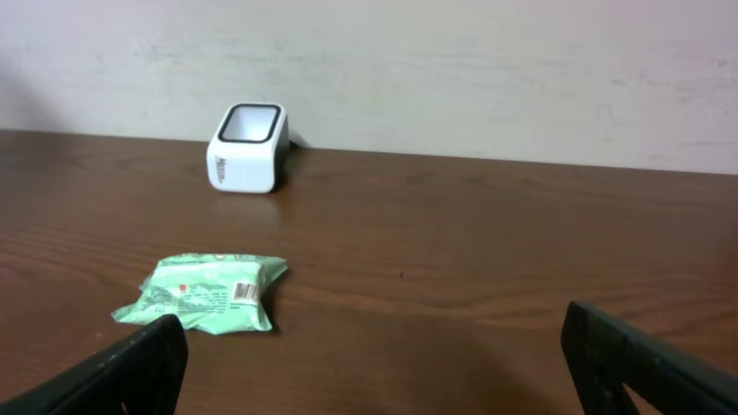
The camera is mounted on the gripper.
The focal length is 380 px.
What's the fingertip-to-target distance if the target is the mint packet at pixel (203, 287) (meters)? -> approx. 0.245 meters
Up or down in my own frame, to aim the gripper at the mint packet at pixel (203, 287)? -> down
